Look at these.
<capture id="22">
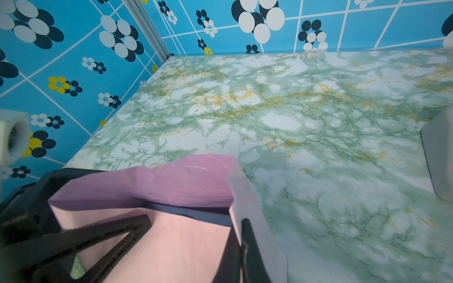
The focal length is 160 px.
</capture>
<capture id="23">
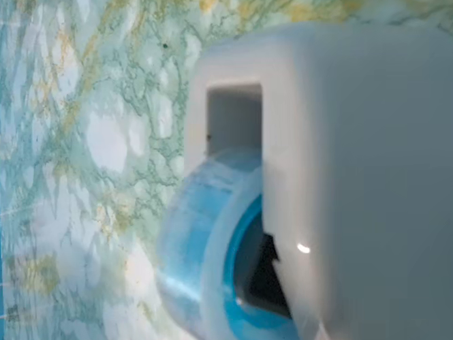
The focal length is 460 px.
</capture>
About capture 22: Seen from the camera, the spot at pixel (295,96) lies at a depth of 36 centimetres.
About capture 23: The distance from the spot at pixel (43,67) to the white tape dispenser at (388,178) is 47 centimetres.
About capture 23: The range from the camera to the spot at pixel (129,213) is 30 centimetres.
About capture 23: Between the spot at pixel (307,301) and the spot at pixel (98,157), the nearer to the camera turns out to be the spot at pixel (307,301).
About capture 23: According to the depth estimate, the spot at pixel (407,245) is 9 centimetres from the camera.
